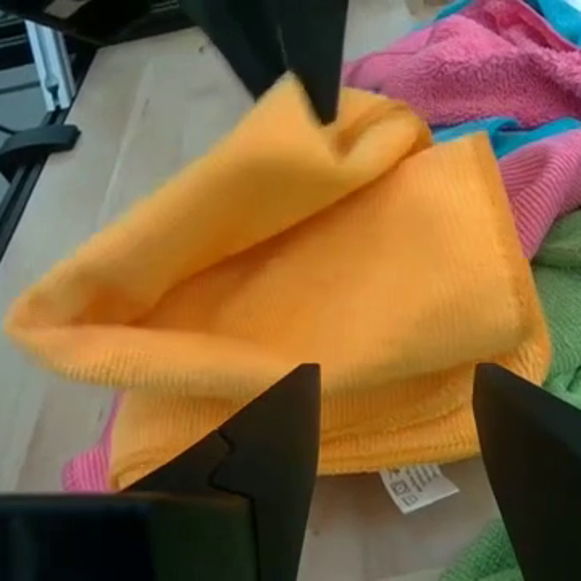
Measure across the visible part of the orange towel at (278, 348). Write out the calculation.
Real size ≈ 16.5 cm
Opposite edges: (114, 484), (496, 169)
Size in the image = √((496 - 114)² + (484 - 169)²) = 495 px
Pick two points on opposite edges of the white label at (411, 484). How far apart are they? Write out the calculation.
Real size ≈ 2.0 cm
Opposite edges: (389, 494), (441, 472)
Size in the image = √((441 - 389)² + (494 - 472)²) = 56 px
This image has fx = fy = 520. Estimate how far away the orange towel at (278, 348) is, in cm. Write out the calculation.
Distance = focal length × real size / size in the image = 520 × 16.5 / 495 = 17.3 cm
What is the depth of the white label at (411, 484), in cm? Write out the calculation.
Distance = focal length × real size / size in the image = 520 × 2.0 / 56 = 18.6 cm
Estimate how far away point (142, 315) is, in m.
0.170
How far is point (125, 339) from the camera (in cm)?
15.5
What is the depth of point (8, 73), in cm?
50.6
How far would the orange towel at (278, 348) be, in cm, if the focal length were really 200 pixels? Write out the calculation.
Distance = focal length × real size / size in the image = 200 × 16.5 / 495 = 6.7 cm
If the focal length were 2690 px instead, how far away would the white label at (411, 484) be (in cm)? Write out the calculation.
Distance = focal length × real size / size in the image = 2690 × 2.0 / 56 = 96.1 cm
